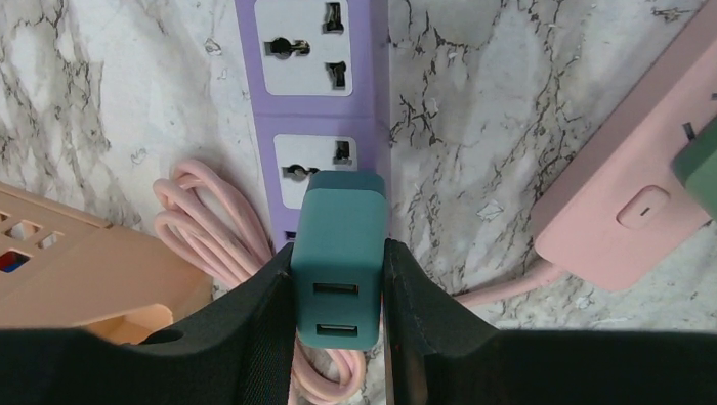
From this vantage point, how far off is the purple power strip at (x=312, y=114) in meters? Digits only. 0.167
Report the depth value at the teal plug at (x=338, y=241). Answer in meters. Digits only. 0.124
Does the camera see the point at (x=82, y=126) from a shorter distance than the point at (x=356, y=167)? Write 1 for yes and 0 for no. 0
What distance is there between the point at (x=297, y=2) and the point at (x=75, y=32) in meters? Digits only. 0.129
How far into the scene is the point at (x=708, y=167), counting from the camera in meters? Digits only. 0.129
Say whether the point at (x=277, y=134) is located less than 0.25 m from the camera that shot this. Write 1 for yes and 0 for no. 1
